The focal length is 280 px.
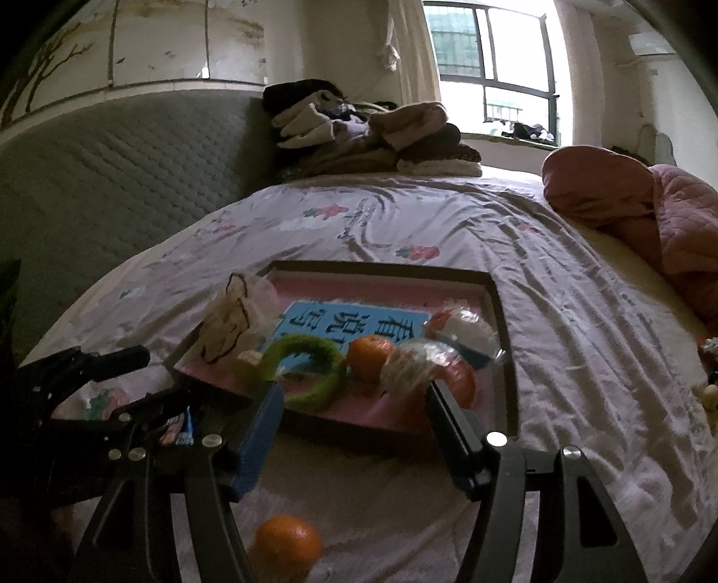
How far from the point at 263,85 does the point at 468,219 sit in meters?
1.748

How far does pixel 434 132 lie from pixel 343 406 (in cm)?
116.9

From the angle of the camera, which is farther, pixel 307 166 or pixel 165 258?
pixel 307 166

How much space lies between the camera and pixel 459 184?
730 millimetres

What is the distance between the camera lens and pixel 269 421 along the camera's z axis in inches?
3.67

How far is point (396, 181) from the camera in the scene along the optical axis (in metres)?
0.800

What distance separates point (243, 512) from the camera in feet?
0.441

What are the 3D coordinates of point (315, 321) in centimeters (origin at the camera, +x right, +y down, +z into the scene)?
(-4.4, 0.9, 29.9)

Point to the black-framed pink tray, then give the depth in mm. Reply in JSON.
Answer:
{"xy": [497, 315], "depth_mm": 251}

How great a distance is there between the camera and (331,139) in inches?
42.13

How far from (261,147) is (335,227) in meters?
0.941

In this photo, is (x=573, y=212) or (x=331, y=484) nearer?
(x=331, y=484)

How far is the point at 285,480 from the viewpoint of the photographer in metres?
0.155

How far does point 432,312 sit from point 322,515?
22.5cm

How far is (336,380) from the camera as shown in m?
0.206

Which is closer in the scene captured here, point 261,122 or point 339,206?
point 339,206

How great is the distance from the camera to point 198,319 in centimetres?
32.4

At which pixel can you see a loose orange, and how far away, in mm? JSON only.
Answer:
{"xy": [287, 545], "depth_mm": 101}

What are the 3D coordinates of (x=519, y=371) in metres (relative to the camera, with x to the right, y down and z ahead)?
(0.146, 0.052, 0.212)
